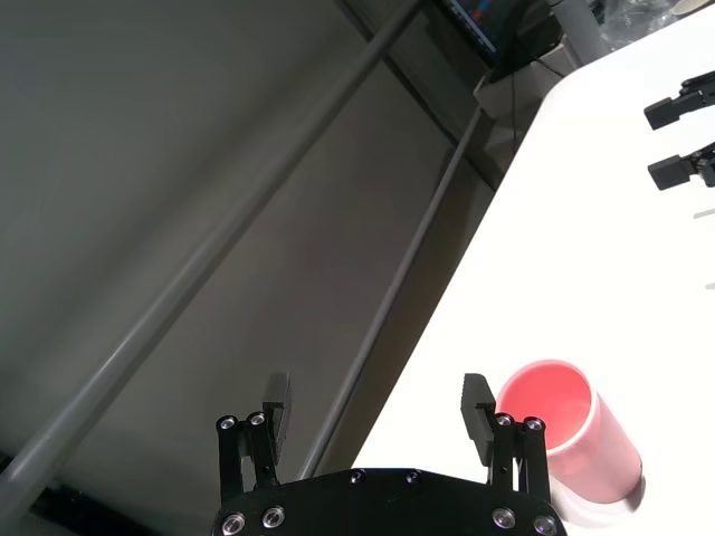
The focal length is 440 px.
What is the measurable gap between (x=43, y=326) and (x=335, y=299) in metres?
0.58

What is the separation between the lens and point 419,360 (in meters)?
0.51

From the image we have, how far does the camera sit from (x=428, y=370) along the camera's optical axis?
19.30 inches

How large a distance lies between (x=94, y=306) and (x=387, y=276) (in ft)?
2.26

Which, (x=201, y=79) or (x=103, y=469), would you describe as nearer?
(x=103, y=469)

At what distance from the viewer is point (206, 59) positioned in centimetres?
96.4

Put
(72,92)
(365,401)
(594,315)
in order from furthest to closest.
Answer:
(365,401) > (72,92) > (594,315)

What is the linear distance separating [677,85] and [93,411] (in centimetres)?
80.4

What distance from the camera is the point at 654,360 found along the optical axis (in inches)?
12.57

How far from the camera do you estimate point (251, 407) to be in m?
0.87

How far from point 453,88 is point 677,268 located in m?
1.27

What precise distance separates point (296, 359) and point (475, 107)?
1.13 meters

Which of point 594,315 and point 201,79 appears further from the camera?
point 201,79

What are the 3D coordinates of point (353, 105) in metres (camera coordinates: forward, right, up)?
(1.227, -0.001, 0.454)

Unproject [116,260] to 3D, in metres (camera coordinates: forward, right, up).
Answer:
(0.776, -0.423, 0.012)

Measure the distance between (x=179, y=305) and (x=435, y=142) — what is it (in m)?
1.06

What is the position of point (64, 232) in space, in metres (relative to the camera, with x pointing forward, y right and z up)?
(0.734, -0.490, 0.058)

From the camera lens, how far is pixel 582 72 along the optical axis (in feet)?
2.37

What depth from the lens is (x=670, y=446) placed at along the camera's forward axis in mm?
276

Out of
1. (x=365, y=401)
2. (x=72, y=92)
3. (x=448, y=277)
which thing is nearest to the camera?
(x=72, y=92)

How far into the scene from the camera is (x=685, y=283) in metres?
0.34

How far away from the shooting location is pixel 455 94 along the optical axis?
147.9 cm

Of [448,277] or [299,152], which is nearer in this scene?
[299,152]
